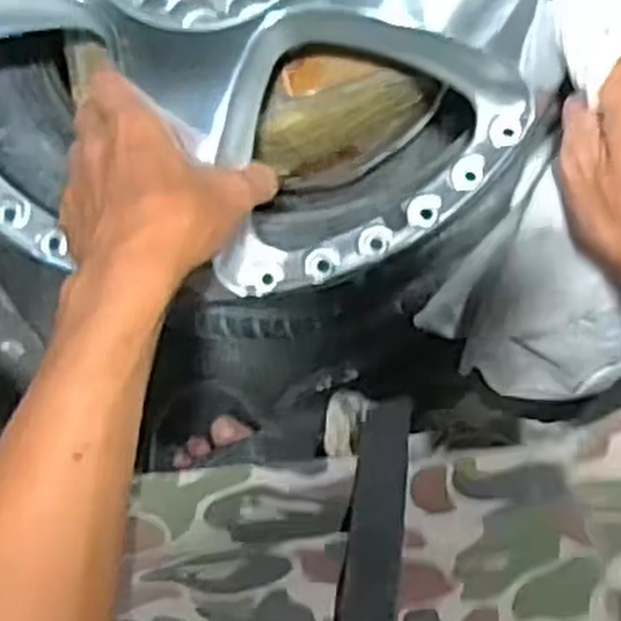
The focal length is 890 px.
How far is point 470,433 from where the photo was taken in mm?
689

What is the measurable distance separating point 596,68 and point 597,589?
260mm

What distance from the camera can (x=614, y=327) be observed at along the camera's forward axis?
58.1cm

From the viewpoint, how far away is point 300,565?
0.39m

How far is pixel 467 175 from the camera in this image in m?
0.51

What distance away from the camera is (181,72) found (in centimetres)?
50.7

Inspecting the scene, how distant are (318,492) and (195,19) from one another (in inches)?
11.86

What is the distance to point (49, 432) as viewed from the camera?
355mm

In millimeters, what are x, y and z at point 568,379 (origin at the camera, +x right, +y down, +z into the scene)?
(192, 50, 655)

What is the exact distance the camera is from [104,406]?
0.36 meters

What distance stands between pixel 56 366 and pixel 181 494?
3.25 inches

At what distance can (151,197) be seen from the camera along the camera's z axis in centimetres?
40.1

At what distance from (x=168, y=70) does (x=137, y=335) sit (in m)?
0.19

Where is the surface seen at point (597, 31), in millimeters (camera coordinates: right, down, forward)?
(154, -149, 463)

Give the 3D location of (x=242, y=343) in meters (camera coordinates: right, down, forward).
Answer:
(-0.053, 0.025, 0.723)

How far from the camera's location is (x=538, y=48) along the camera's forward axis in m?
0.49
